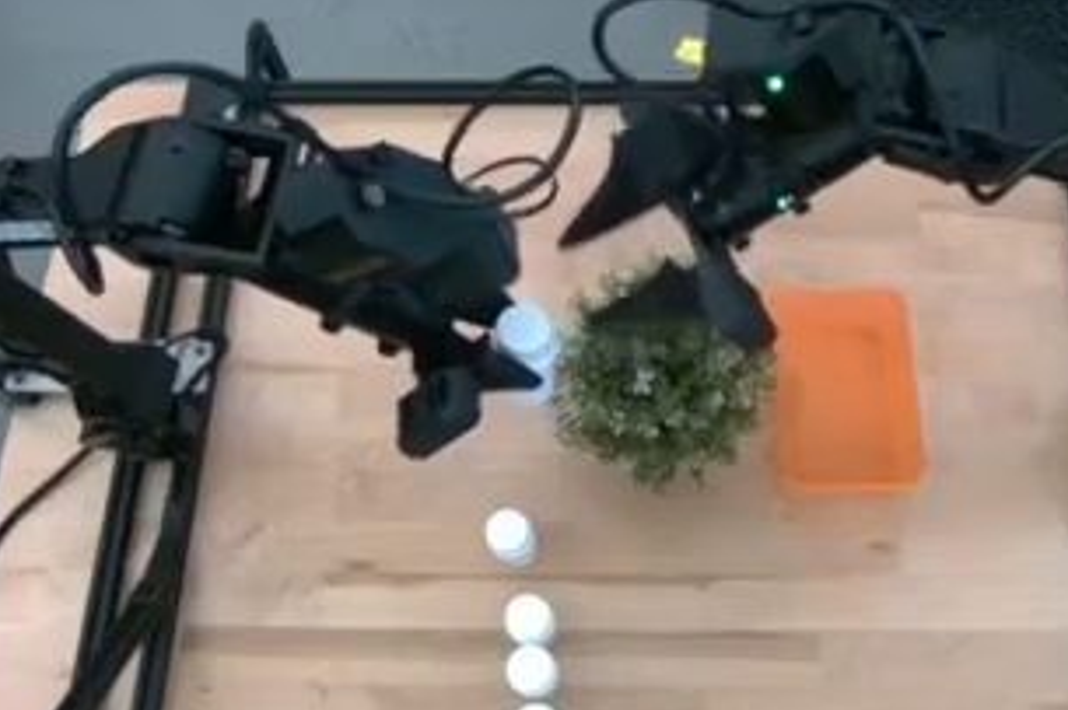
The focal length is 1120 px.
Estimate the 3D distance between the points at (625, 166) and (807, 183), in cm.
11.0
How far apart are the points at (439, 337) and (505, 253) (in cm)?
7.7
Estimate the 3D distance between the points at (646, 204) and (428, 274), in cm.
15.1
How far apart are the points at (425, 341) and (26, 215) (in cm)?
22.0
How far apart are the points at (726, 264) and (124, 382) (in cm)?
54.9
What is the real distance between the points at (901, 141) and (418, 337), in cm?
29.6
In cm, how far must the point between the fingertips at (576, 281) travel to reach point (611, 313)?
4.1
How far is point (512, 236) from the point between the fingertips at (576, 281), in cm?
5.6
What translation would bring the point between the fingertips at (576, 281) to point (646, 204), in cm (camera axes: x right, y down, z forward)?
4.3, -4.8, 2.1
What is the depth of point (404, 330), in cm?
64.8
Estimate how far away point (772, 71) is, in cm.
55.3
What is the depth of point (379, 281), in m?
0.617
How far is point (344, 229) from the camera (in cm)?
54.1
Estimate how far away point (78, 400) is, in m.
0.888
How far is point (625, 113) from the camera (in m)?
0.672
